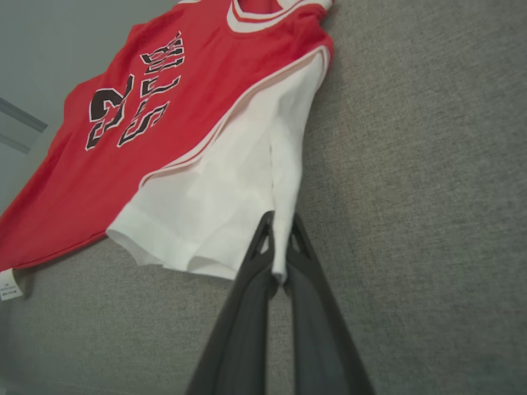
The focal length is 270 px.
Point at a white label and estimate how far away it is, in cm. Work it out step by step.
Location: (10, 291)
Edge pixels: (2, 272), (12, 298)
Span in the image = sqrt((12 - 2)**2 + (298 - 272)**2) = 28 px
Real span ~ 3.1 cm
Distance = focal length * real span / span in the image = 270 * 3.1 / 28 = 29.9 cm
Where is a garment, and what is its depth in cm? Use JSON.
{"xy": [194, 58], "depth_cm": 24.7}
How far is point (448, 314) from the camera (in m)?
0.103
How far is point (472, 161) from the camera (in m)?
0.110
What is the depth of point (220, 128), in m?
0.176
